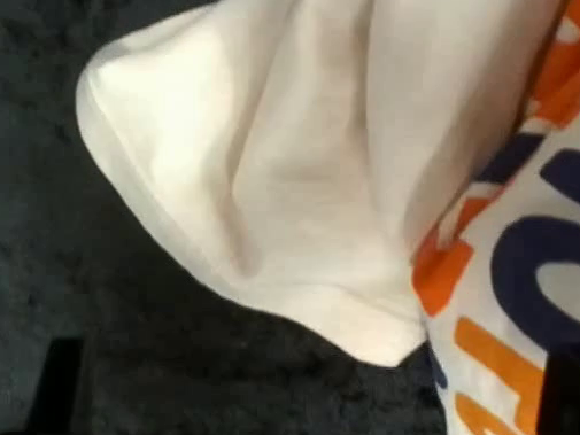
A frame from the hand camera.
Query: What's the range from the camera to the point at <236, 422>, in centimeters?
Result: Looks like 27.0cm.
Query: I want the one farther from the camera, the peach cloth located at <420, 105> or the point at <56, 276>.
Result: My answer is the point at <56, 276>.
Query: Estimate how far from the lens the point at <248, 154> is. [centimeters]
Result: Depth: 21.3cm.
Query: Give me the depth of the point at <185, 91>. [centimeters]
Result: 20.9cm from the camera.
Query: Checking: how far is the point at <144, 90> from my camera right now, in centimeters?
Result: 20.7cm, roughly.
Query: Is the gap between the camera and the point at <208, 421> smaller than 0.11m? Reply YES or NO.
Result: NO.
